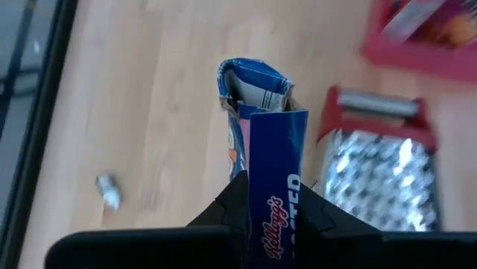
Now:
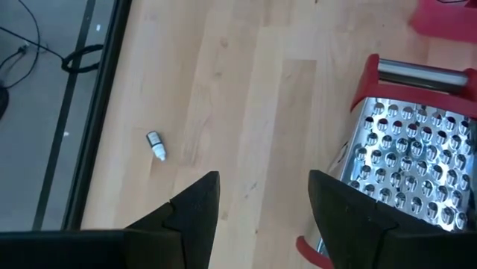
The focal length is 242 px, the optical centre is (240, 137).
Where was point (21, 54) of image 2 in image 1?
out of view
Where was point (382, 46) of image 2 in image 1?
[338, 75]
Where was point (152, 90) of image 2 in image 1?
[101, 127]
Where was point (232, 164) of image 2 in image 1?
[197, 205]
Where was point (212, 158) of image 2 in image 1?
[175, 199]
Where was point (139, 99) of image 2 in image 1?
[85, 137]
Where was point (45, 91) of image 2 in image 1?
out of view
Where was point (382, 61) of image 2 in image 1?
[342, 92]
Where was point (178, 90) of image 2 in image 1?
[131, 126]
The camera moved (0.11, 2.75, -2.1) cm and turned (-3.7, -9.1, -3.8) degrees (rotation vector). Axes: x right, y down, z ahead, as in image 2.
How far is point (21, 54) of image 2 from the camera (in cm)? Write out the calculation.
In image 1: out of view, so can't triangulate
Depth by eye ≈ 174.6 cm
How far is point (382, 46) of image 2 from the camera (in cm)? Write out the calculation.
In image 1: (338, 75)
Lens distortion: small
Corrected for the turn = (338, 75) rotated by (3.7, 9.1, 3.8) degrees = (394, 61)
Shift in y = 61 − 46 = 15 px
Pixels from centre = 61 − 137 = -76 px
Depth = (focal length × move down − pixels from centre × move ahead) / shift = (242 × 2.75 − (-76) × (-2.1)) / 15 = (665.5 − 159.6) / 15 = 505.9 / 15 = 33.7 cm
